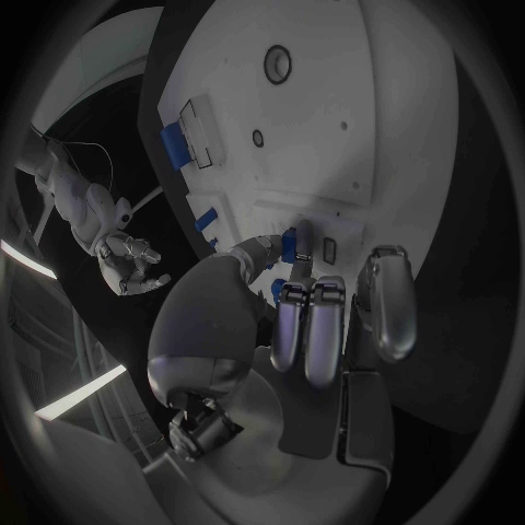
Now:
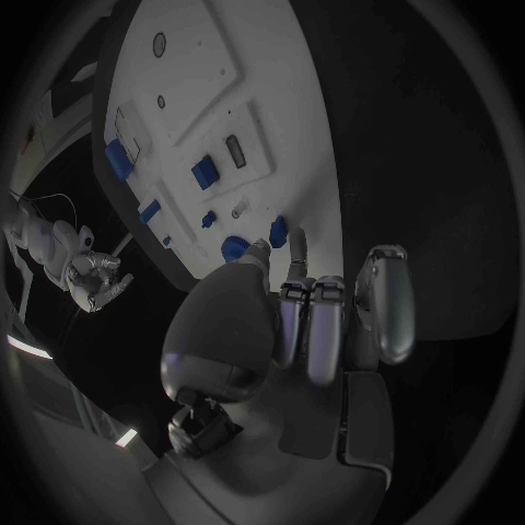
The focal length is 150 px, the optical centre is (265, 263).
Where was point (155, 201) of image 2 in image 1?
[213, 210]
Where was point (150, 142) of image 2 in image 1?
[224, 157]
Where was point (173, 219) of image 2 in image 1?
[229, 234]
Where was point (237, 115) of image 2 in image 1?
[347, 233]
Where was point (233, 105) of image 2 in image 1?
[344, 213]
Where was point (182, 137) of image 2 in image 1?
[272, 190]
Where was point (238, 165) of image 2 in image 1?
[325, 261]
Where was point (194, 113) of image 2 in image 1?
[300, 188]
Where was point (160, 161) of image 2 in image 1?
[231, 180]
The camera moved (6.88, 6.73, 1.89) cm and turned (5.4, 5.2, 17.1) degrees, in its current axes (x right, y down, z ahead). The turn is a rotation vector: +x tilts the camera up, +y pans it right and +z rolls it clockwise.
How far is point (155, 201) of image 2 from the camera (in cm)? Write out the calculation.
Match in image 1: (213, 210)
Lens distortion: too large to triangulate
Depth ≈ 20.5 cm
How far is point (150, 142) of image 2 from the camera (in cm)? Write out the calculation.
Match in image 1: (224, 157)
Lens distortion: too large to triangulate
Depth ≈ 14.3 cm
